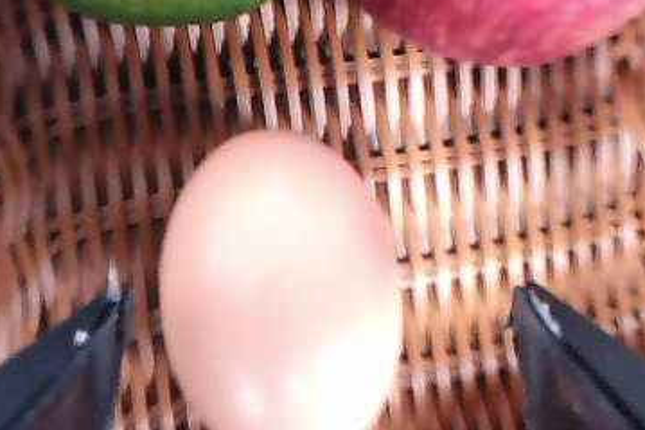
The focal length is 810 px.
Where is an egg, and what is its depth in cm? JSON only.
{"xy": [281, 308], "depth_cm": 13.4}
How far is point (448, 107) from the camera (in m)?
0.18
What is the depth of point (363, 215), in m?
0.14
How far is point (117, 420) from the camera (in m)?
0.17
